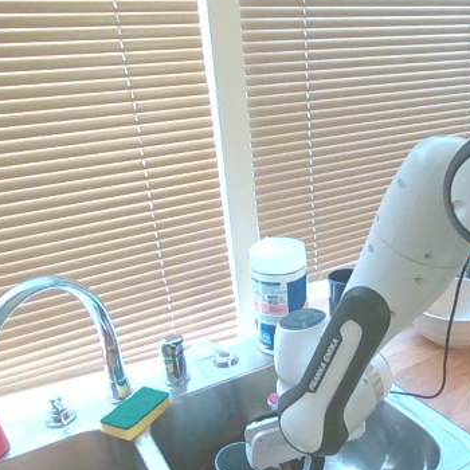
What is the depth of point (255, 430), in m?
0.814
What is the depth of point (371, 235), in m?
0.588
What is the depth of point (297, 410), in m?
0.654
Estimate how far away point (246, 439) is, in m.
0.817
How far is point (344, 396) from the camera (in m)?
0.616
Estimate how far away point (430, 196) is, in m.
0.515
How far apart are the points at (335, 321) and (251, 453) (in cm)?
32.9
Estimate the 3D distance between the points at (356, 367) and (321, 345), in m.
0.049
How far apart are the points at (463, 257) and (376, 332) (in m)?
0.121
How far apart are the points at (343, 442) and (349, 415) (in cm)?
3.3
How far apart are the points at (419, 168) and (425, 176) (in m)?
0.011
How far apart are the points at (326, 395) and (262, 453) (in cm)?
25.1
